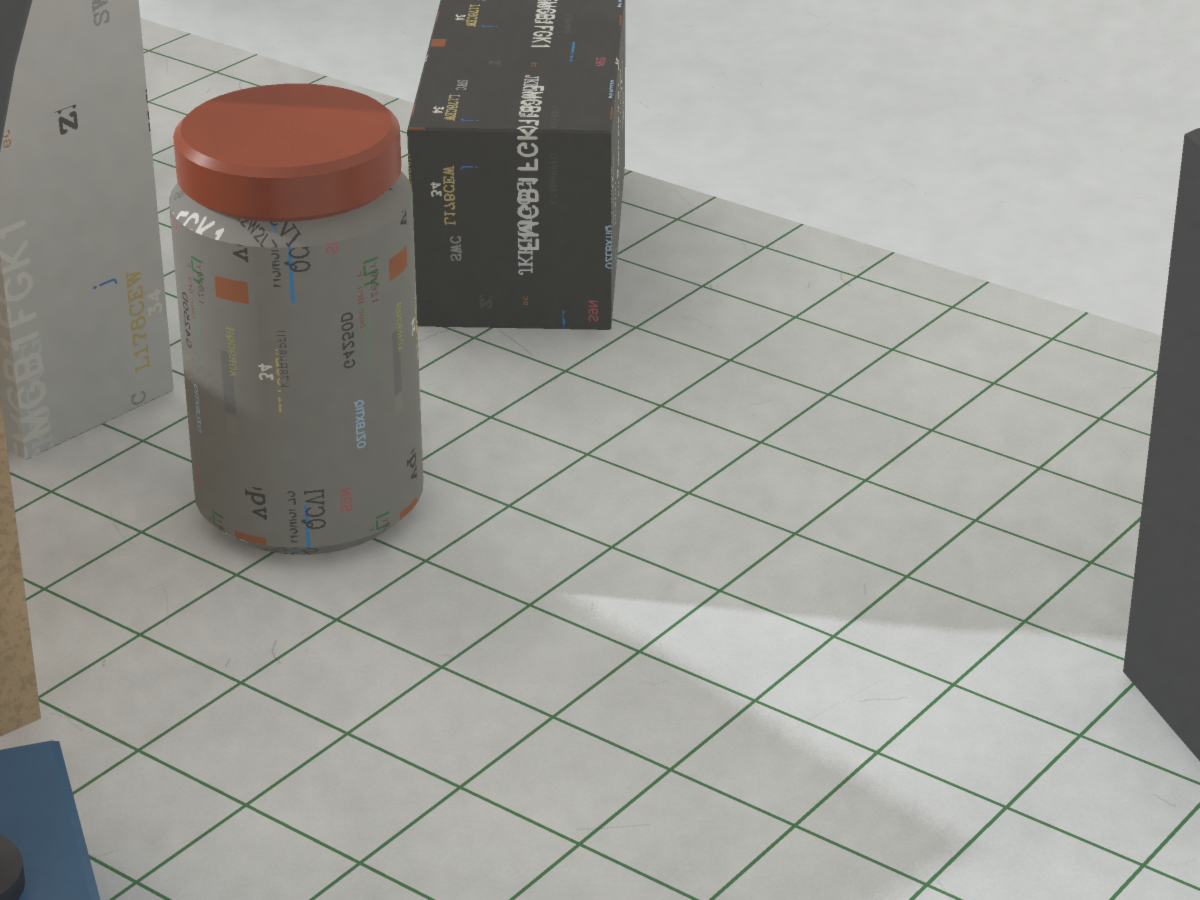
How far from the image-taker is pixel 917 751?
0.67 metres

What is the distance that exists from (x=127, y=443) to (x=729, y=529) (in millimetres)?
179

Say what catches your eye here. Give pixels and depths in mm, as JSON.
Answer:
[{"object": "jar", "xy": [298, 316], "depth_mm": 702}]

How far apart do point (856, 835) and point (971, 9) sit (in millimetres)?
2704

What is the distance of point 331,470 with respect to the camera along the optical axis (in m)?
0.73

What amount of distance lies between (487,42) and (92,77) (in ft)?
0.55

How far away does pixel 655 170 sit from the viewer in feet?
9.35

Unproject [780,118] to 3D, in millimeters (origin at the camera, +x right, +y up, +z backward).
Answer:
(195, 358, -2967)

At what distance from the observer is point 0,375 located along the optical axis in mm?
779

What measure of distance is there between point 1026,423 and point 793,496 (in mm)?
82

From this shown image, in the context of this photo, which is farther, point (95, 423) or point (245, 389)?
point (95, 423)

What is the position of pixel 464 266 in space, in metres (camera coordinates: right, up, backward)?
(-0.042, 0.057, -0.848)

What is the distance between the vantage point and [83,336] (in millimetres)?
789

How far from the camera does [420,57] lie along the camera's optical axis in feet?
10.23

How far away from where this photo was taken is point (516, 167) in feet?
2.73

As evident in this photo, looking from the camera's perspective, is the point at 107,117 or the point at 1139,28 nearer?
the point at 107,117

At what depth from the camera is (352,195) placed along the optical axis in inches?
27.35

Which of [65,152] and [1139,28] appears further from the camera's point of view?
[1139,28]
